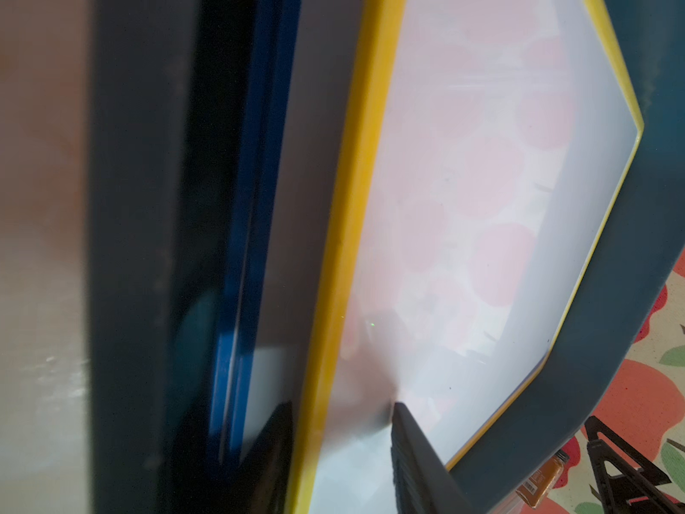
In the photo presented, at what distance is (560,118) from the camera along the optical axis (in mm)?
100

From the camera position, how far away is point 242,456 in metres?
0.101

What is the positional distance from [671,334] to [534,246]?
61.1 centimetres

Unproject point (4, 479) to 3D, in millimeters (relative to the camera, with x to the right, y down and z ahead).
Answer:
(-97, 60, 84)

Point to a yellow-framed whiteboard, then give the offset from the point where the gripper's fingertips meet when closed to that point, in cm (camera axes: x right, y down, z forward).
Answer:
(462, 213), offset (3.6, -6.1, -0.9)

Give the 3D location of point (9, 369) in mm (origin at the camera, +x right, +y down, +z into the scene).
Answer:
(-88, 28, 77)

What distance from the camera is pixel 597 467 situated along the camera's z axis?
0.949 ft

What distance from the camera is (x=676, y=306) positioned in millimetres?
483

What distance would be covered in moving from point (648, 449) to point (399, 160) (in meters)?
0.764

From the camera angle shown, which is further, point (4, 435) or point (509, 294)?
point (509, 294)

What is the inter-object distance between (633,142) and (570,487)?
0.734 meters

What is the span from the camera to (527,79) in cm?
8.2

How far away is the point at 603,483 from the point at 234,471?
1.188ft

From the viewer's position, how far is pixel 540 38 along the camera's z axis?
0.253 feet

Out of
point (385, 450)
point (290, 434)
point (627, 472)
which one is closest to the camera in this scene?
point (290, 434)

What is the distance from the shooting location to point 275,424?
8.2cm

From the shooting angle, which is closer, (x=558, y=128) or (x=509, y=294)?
(x=558, y=128)

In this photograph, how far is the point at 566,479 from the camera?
0.610 meters
